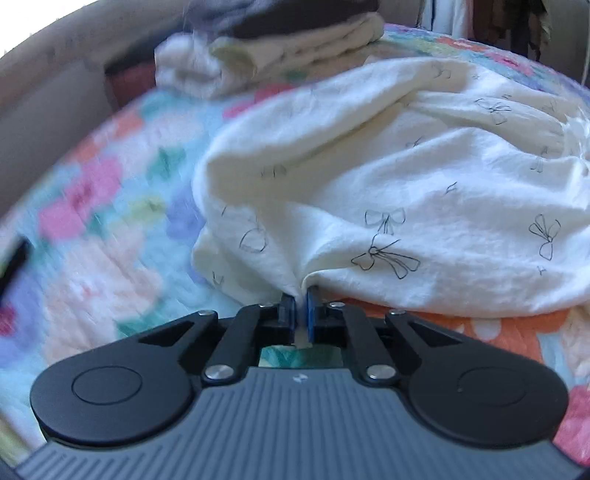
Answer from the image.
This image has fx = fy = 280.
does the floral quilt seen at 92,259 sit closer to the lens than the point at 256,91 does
Yes
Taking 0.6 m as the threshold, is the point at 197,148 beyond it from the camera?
No
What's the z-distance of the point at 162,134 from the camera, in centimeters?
It's 36.1 cm away.
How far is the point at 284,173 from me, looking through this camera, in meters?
Its depth is about 0.223 m.
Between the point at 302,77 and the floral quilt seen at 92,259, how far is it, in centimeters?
Around 40.2 cm, point to point.
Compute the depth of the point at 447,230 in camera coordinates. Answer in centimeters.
Somewhere near 17.3 cm.
